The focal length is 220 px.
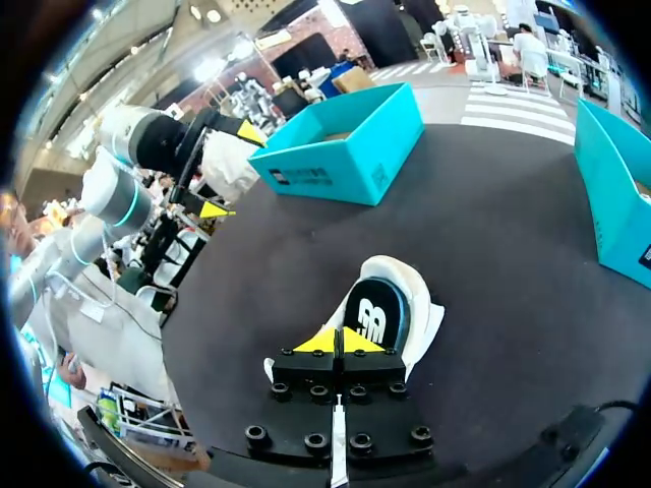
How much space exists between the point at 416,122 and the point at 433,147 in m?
0.085

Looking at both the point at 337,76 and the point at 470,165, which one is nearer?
the point at 470,165

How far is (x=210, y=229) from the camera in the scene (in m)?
2.230

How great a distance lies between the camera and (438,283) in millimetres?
255

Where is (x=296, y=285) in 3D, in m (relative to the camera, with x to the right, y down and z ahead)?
(-0.076, 0.061, 0.366)

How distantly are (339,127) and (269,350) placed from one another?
2.150ft

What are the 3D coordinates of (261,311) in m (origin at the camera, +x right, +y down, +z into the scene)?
(-0.145, 0.114, 0.370)

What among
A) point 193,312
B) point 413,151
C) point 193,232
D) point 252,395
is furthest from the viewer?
point 193,232

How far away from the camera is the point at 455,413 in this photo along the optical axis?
157mm

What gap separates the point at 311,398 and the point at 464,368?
20.9 centimetres

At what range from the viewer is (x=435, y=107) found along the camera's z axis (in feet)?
6.776

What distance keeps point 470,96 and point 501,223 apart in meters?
3.075

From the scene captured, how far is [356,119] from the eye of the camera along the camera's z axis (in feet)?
1.831

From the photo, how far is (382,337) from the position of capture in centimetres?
17.7

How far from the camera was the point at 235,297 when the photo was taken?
429 millimetres

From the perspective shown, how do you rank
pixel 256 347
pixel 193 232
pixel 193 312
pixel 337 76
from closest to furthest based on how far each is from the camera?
pixel 256 347 → pixel 193 312 → pixel 193 232 → pixel 337 76

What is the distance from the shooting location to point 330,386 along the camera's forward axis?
0.068 meters

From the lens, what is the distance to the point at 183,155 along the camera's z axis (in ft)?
0.651

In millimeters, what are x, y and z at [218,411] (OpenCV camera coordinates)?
(-236, 312, 276)

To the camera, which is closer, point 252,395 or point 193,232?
point 252,395

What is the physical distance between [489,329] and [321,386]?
0.224 metres

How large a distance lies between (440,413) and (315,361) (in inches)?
7.97

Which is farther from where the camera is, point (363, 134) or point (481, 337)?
point (363, 134)
